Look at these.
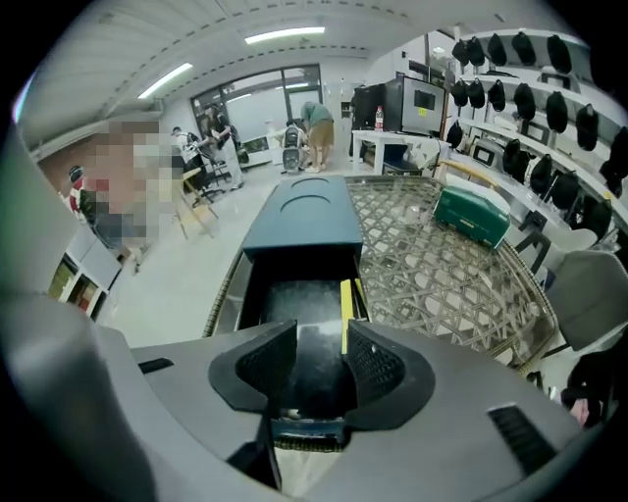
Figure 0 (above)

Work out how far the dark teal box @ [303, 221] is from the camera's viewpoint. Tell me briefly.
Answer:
The depth is 200 mm.
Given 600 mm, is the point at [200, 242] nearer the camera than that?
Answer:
No
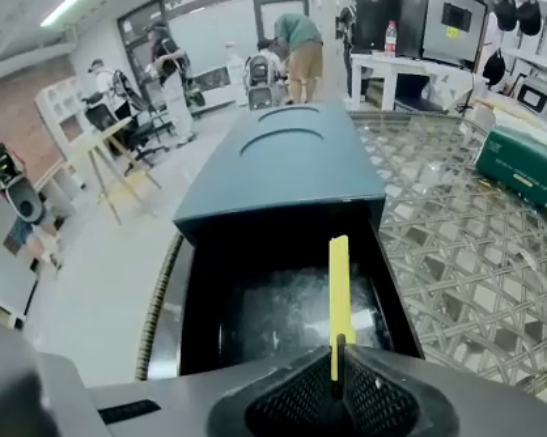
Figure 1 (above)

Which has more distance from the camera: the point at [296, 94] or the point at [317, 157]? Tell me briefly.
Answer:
The point at [296, 94] is farther.
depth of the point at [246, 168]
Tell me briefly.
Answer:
173 mm from the camera.
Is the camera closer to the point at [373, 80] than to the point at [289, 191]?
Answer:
No
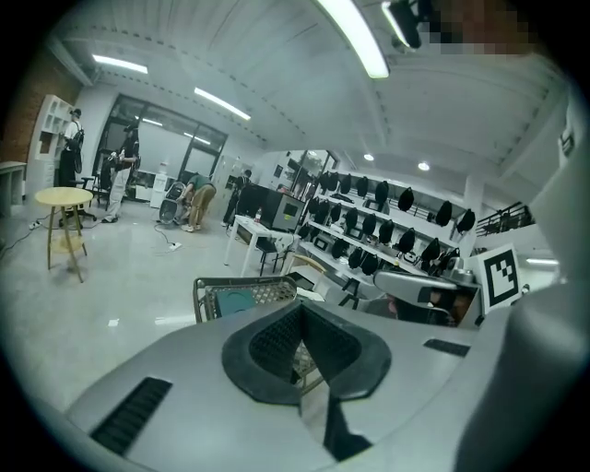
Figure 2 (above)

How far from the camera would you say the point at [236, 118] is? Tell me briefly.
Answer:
I'd estimate 2897 mm.
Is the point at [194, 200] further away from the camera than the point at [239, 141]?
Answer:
No
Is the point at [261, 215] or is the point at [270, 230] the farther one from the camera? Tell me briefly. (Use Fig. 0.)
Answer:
It's the point at [261, 215].
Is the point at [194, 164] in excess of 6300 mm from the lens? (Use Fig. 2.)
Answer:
No
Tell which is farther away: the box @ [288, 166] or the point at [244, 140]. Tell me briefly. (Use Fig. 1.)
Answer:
The more distant is the point at [244, 140].
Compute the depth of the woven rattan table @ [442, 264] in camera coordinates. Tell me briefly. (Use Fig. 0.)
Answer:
Depth: 219 mm.
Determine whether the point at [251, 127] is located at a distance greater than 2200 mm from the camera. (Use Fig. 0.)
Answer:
Yes
